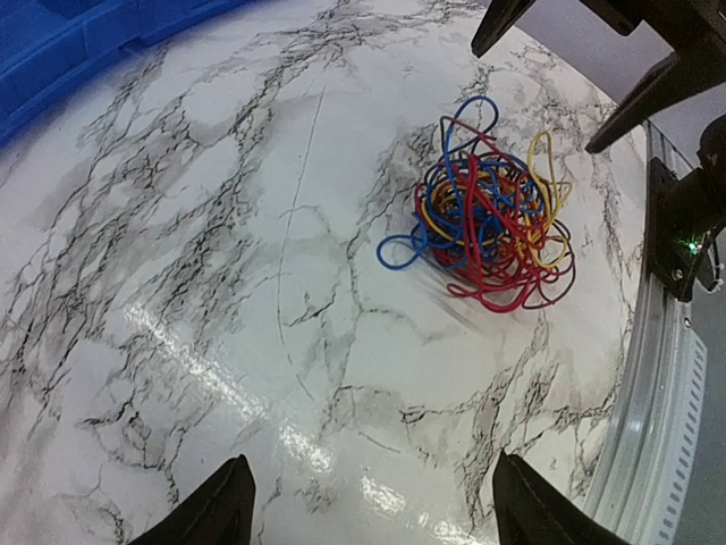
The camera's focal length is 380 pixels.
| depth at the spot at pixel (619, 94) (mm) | 439 |
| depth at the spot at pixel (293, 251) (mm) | 196 |
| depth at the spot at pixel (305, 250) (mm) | 198 |
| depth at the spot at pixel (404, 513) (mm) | 158 |
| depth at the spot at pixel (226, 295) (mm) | 177 |
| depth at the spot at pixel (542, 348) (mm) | 214 |
